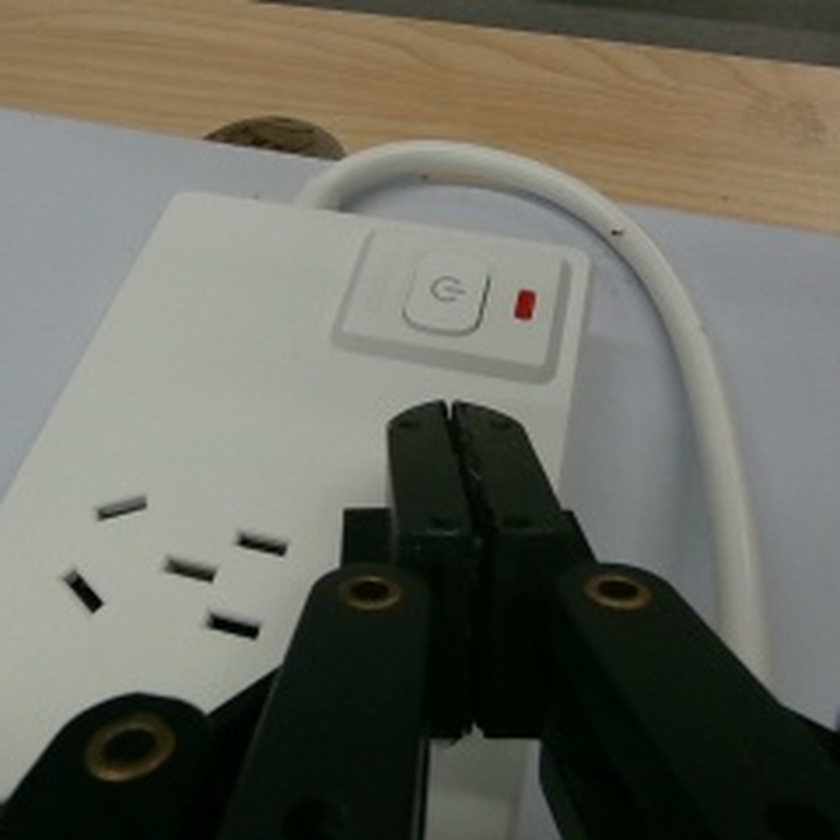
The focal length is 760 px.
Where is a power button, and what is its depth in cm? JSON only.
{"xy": [449, 285], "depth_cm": 13.6}
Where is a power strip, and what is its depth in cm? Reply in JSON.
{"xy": [299, 320], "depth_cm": 13.6}
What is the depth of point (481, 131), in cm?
23.1
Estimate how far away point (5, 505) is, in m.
0.12
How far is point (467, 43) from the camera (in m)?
0.25
